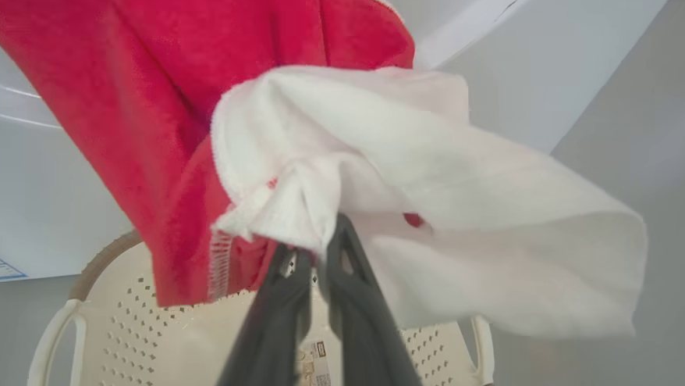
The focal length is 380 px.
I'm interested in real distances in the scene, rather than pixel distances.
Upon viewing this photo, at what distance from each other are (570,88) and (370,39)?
0.205 meters

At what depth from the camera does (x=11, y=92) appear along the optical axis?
0.210 meters

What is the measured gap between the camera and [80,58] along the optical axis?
13.1 cm

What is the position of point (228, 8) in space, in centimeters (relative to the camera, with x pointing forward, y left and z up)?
(12.4, 3.9, 6.3)

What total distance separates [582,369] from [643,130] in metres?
0.420

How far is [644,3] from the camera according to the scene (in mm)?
216

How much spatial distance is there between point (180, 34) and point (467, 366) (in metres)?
0.276

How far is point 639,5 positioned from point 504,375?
34.3cm

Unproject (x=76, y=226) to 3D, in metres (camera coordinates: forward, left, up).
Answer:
(0.315, 0.226, -0.029)

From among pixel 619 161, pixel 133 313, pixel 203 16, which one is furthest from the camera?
pixel 619 161

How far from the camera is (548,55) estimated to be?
0.786ft

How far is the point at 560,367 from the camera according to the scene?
15.83 inches

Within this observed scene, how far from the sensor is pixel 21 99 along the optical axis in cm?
21.4

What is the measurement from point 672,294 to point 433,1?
18.61 inches

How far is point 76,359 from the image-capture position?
26.4cm

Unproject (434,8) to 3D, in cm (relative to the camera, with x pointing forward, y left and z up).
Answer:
(21.5, -5.5, 10.8)

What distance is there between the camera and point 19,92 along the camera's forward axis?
0.212 meters

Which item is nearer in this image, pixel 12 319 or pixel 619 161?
pixel 12 319

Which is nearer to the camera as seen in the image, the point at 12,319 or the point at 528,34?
the point at 528,34

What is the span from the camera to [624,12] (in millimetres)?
219

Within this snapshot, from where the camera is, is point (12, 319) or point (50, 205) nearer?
point (50, 205)

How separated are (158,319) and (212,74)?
1.022 ft

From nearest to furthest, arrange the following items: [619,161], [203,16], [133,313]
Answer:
[203,16] < [133,313] < [619,161]
